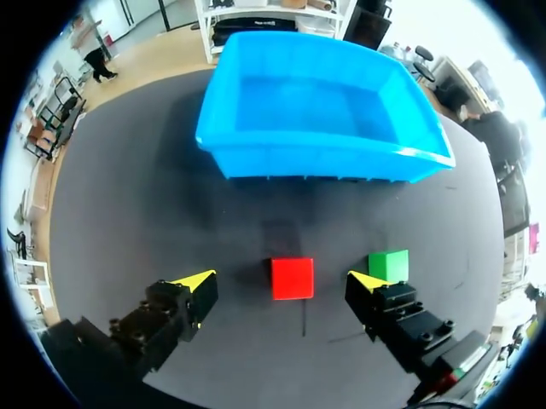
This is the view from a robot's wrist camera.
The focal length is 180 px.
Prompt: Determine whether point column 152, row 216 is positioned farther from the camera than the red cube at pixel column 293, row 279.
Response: Yes

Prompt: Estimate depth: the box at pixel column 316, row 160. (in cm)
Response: 12.7 cm

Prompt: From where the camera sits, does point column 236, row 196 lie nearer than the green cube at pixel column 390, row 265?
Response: No

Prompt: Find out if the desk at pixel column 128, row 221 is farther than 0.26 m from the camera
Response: No

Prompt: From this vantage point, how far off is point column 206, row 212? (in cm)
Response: 15.3 cm

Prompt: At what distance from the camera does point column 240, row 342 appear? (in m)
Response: 0.128 m

